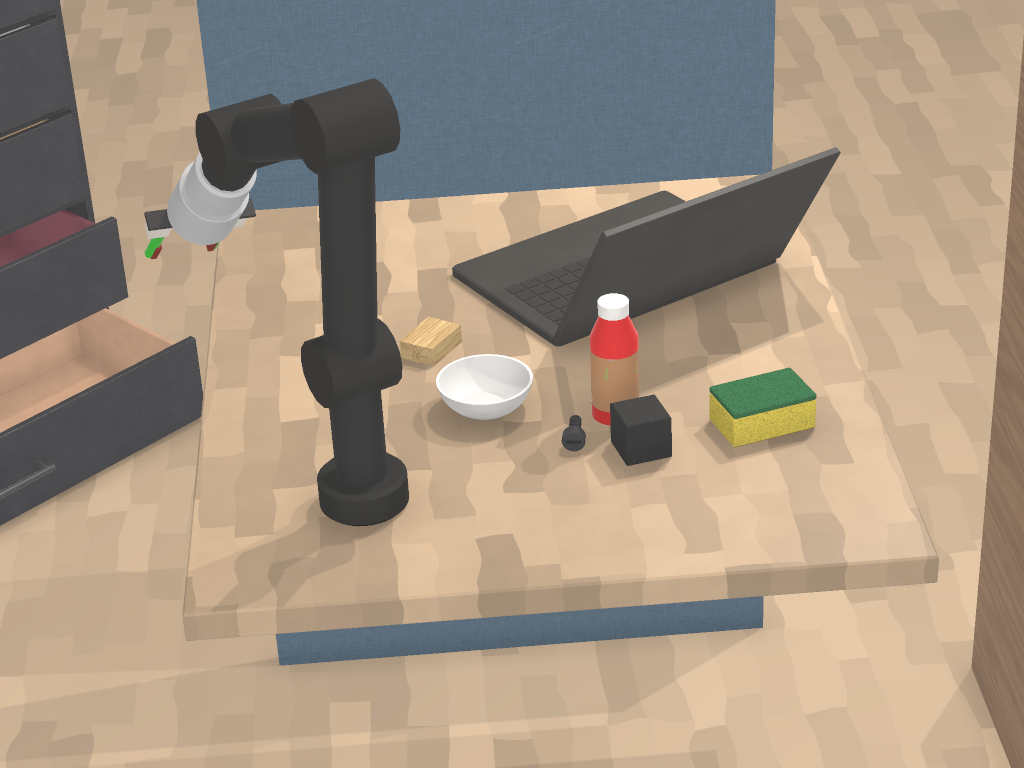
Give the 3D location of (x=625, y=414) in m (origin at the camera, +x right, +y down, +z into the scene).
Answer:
(0.107, 0.029, 2.087)

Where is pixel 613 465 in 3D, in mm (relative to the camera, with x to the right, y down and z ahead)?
(97, 78, 2096)

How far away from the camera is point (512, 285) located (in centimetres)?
238.0

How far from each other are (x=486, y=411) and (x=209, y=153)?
1.203 feet

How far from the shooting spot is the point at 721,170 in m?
2.759

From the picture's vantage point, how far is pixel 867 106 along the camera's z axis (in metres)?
4.632

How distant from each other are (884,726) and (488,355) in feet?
3.352

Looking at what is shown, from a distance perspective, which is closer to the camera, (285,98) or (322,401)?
(322,401)

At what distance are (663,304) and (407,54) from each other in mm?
519

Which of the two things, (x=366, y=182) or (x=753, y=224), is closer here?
(x=366, y=182)

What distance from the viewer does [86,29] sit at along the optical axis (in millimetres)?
5191

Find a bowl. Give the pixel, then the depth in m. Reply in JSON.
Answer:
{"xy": [484, 385], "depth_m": 2.215}

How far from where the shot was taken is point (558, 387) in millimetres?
2221

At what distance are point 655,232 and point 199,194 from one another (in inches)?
17.68

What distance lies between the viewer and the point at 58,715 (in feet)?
9.976

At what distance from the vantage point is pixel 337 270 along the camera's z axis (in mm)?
1892

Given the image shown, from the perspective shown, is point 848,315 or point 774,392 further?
point 848,315

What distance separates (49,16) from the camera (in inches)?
138.18

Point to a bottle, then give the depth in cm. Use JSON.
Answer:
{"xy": [613, 356], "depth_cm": 211.4}
